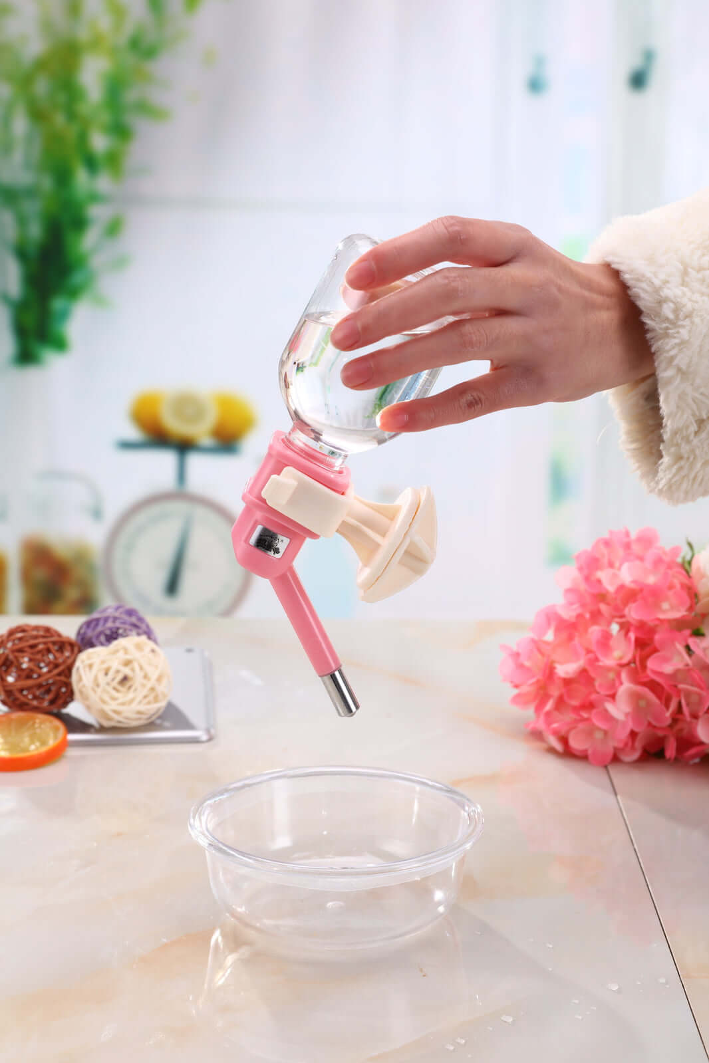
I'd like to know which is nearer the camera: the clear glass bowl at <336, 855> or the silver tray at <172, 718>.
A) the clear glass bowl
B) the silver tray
A) the clear glass bowl

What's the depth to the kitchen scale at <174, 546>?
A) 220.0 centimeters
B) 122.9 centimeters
A) 220.0 centimeters

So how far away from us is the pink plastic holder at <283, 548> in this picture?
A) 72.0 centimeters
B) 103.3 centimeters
A) 72.0 centimeters

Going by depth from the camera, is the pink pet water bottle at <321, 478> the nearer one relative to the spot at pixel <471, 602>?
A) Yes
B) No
A) Yes

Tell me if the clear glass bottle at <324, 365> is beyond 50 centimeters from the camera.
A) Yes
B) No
A) Yes

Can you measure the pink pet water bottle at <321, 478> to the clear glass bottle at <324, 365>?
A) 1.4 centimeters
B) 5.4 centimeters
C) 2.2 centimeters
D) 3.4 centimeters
B) 5.4 centimeters

